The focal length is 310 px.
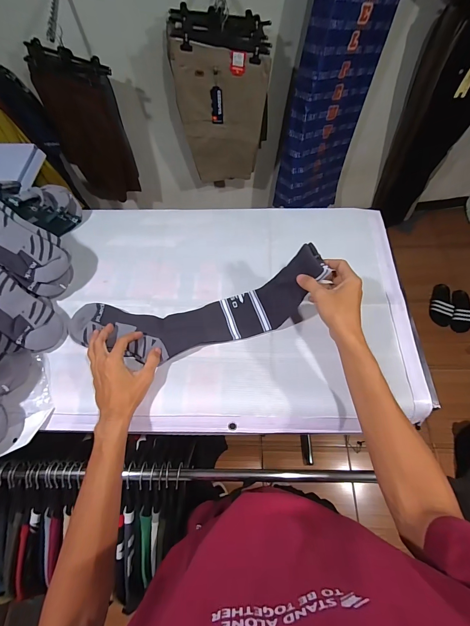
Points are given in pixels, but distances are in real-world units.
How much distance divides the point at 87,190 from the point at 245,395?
1567 mm

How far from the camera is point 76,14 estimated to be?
111.8 cm

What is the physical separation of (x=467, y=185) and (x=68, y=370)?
2.316 meters

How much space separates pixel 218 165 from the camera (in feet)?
4.712

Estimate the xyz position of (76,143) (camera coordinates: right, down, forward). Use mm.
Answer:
(-642, -687, 1238)

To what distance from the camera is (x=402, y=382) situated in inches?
20.42

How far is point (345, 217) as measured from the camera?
0.687 meters

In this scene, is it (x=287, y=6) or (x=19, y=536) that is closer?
(x=19, y=536)

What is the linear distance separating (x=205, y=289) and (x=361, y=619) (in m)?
0.508

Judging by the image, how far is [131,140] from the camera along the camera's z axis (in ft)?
4.775

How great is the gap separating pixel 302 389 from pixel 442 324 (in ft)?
4.986

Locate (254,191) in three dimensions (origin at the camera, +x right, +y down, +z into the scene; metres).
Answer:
(0.112, -0.700, 1.761)

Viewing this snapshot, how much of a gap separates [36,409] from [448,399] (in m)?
1.825

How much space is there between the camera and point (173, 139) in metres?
1.501

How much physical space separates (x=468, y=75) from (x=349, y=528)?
67.31 inches

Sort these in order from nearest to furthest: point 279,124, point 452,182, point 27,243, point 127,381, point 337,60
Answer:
point 127,381
point 27,243
point 337,60
point 279,124
point 452,182

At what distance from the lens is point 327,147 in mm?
1453

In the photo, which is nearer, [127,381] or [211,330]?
[127,381]

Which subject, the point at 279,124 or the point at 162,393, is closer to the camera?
the point at 162,393

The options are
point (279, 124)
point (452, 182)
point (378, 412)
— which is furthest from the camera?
point (452, 182)

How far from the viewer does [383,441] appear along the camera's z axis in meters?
0.401

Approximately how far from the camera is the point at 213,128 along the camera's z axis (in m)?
1.282

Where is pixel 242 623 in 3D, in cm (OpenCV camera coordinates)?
(0.5, 22.6, 22.2)
